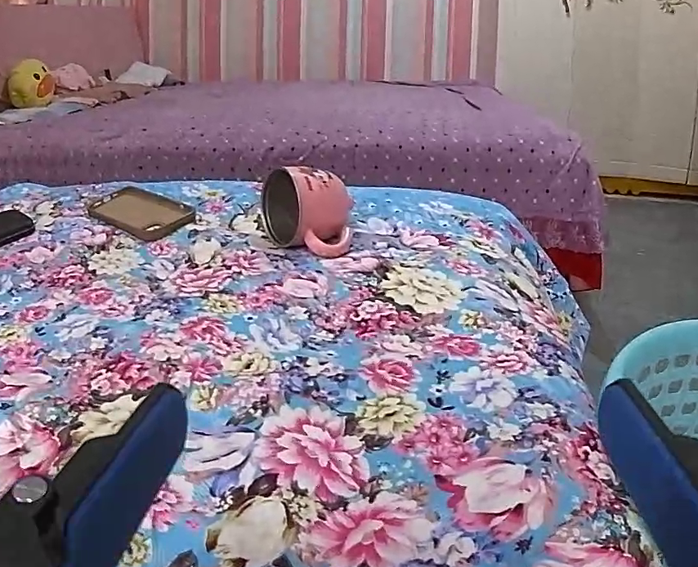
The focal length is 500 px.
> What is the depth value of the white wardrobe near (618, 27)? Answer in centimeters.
About 205.4 cm.
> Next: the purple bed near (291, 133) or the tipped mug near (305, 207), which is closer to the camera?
The tipped mug.
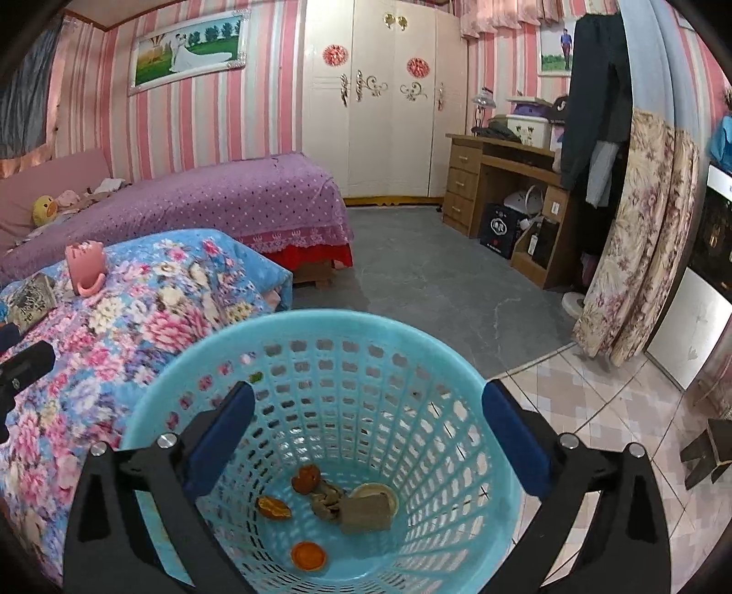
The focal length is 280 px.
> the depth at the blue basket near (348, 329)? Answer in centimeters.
About 24.1 cm.
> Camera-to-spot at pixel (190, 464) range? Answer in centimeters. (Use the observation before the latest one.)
About 23.9 cm.
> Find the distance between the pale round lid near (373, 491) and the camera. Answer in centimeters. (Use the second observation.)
About 29.3 cm.
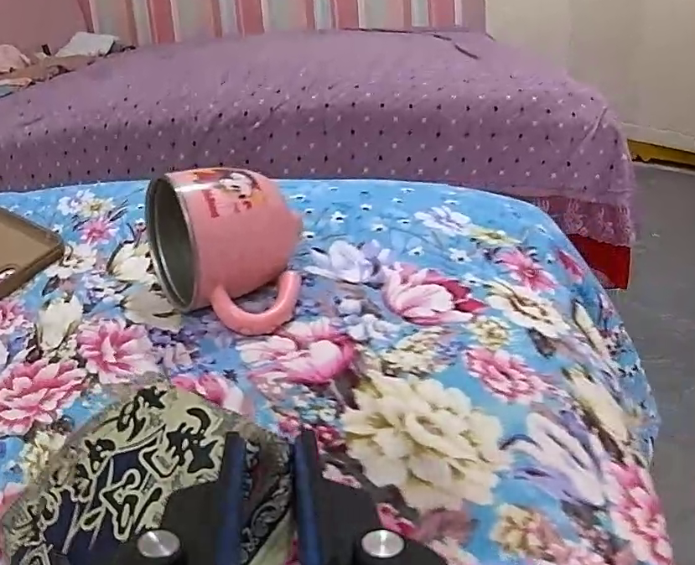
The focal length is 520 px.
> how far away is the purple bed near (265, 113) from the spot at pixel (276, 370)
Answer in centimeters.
About 75.8 cm.
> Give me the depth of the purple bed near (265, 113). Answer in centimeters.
About 89.9 cm.
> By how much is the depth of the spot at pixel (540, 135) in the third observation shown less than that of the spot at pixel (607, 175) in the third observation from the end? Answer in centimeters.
153.2 cm.
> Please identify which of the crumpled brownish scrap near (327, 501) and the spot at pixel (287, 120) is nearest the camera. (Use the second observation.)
The crumpled brownish scrap near (327, 501).
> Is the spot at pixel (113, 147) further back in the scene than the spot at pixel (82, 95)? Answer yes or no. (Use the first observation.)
No.
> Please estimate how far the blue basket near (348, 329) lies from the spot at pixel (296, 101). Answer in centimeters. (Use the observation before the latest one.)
About 293.0 cm.
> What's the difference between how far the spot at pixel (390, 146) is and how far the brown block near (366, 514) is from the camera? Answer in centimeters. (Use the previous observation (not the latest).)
About 198.1 cm.
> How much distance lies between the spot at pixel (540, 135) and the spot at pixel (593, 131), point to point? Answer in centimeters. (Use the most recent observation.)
About 10.8 cm.
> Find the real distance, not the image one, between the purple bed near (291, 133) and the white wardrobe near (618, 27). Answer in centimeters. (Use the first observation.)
About 198.1 cm.
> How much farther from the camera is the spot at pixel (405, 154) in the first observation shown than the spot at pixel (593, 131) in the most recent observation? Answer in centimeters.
25.4 cm.
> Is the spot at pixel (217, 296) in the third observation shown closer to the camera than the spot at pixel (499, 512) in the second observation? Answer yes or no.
No.
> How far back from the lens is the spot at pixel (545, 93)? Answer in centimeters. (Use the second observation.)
About 136.0 cm.
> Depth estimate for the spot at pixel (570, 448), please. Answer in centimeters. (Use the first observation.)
About 23.8 cm.
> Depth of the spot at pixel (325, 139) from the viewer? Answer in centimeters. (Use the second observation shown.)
About 204.1 cm.
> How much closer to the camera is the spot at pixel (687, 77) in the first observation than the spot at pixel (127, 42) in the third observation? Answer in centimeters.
53.7 cm.
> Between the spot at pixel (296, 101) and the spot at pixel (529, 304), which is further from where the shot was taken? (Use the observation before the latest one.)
The spot at pixel (296, 101).
